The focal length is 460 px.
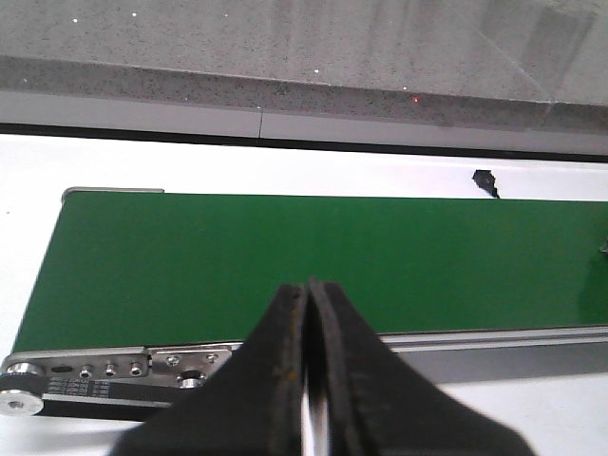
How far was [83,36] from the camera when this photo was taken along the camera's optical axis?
0.547 m

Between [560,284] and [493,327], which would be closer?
[493,327]

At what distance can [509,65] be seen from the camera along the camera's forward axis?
2.283 ft

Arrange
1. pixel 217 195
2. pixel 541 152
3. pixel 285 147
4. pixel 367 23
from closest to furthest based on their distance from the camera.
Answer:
pixel 217 195
pixel 285 147
pixel 541 152
pixel 367 23

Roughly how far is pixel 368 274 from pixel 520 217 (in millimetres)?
185

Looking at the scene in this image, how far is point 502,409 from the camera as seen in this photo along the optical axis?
1.214 ft

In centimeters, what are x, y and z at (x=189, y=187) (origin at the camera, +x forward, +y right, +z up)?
(52.2, -12.9, 2.2)

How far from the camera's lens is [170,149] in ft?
1.871

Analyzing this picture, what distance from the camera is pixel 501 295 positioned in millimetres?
369

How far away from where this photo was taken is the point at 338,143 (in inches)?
24.83

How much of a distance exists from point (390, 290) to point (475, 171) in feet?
1.098

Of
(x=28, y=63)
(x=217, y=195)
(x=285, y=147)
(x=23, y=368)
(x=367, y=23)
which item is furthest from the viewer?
(x=367, y=23)

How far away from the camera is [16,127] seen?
1.810 feet

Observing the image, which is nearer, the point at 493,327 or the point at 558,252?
the point at 493,327

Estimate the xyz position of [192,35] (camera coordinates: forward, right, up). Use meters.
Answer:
(0.598, -0.143, 0.219)

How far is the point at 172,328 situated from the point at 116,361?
1.46 inches

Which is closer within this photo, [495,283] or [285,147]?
[495,283]

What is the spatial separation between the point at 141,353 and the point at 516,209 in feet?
1.199

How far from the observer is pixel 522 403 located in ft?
1.236

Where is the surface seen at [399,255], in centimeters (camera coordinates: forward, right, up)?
(38.9, 7.9, -4.0)

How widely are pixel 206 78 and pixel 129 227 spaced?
0.762ft

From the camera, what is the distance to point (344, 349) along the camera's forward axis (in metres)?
0.081
